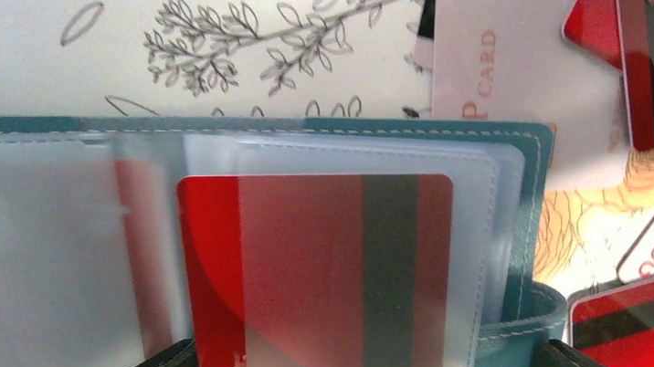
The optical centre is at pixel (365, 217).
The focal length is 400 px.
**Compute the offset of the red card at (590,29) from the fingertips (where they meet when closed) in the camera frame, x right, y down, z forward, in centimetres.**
(5.0, -7.8, -0.5)

